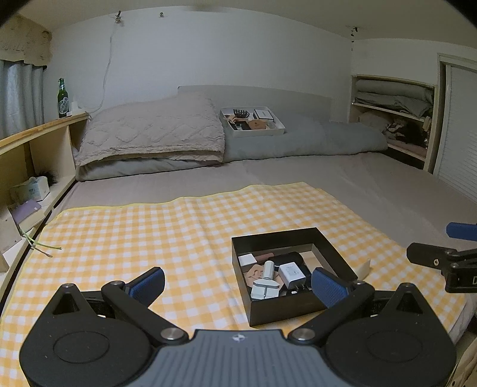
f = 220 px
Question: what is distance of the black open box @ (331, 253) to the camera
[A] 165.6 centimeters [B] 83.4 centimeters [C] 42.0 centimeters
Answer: C

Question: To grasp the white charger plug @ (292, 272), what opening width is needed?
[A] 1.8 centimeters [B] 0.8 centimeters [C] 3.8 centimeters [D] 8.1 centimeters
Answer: C

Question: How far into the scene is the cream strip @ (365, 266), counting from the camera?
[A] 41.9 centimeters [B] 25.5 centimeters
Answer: A

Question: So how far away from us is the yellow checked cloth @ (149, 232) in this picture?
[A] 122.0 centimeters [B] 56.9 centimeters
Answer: B

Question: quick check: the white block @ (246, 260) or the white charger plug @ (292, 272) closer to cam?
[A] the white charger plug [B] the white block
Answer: A

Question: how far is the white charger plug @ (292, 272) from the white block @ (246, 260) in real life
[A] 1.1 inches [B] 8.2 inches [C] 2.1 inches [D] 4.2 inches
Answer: D

